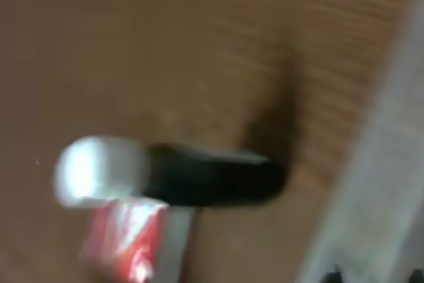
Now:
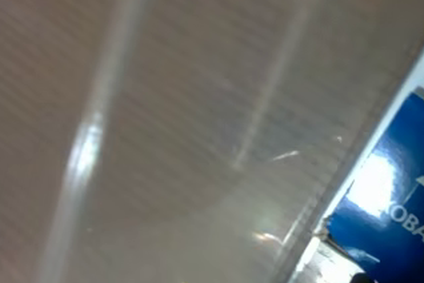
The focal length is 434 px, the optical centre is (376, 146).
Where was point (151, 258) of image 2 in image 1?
out of view
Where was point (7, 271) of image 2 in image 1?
out of view
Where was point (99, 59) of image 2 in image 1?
out of view
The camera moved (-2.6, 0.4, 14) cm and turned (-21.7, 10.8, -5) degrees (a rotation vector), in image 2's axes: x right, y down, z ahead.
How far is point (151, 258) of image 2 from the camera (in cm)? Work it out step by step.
Match in image 1: out of view, so can't triangulate
Estimated depth ≈ 13.3 cm
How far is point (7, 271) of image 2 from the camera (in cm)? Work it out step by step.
Match in image 1: out of view, so can't triangulate
Estimated depth ≈ 16.2 cm
